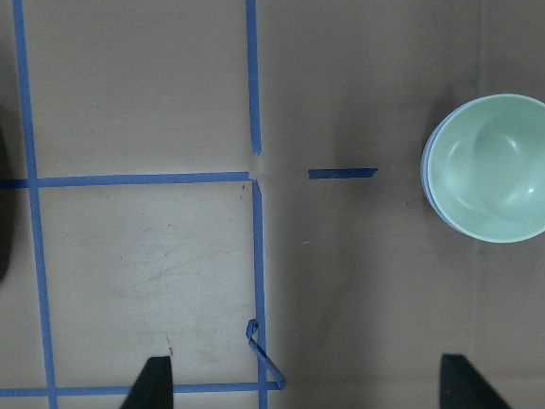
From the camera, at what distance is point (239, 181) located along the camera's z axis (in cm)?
46.8

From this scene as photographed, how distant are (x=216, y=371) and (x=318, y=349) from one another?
0.118 metres

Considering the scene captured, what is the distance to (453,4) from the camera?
444 mm

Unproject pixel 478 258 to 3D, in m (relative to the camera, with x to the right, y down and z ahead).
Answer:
(0.226, 0.059, 0.478)

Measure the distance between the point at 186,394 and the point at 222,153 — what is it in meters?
0.276

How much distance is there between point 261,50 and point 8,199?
1.031 feet

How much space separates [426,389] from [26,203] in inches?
19.24

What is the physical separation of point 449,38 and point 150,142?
0.330 metres

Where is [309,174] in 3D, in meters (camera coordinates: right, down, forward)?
(0.039, -0.032, 0.467)

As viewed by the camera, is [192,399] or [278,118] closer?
[278,118]

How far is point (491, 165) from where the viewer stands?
453mm

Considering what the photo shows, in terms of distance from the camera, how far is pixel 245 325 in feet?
1.603

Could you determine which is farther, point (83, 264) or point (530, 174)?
point (83, 264)

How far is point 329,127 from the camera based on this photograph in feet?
1.511

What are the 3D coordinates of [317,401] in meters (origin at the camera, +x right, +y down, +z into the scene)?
(0.052, 0.225, 0.500)

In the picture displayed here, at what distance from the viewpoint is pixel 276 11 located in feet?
1.463

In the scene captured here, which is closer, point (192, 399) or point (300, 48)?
point (300, 48)

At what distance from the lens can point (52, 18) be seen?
448mm

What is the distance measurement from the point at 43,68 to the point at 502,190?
495 millimetres

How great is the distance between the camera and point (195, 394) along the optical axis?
49.9cm

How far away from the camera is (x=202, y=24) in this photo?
448 mm
